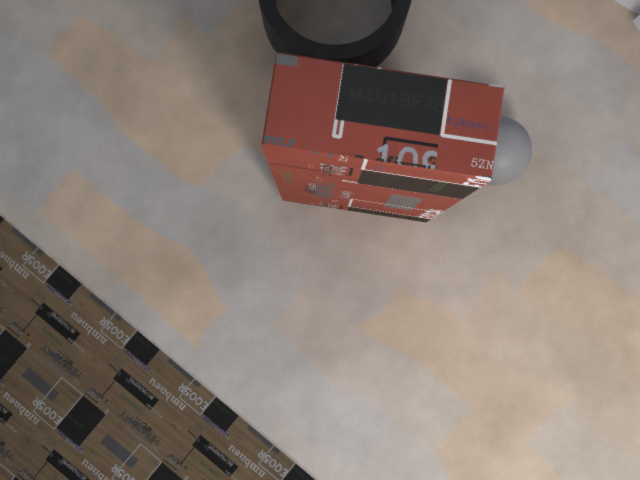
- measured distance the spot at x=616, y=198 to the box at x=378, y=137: 255mm
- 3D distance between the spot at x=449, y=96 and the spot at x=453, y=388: 239mm
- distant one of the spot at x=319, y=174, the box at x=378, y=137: the spot at x=319, y=174
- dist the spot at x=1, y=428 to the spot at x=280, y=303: 969mm
